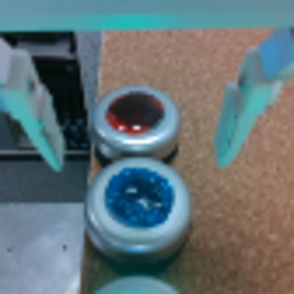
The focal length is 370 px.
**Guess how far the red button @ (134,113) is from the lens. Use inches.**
10.4

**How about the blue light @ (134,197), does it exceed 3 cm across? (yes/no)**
yes

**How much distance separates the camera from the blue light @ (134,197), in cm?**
22.3

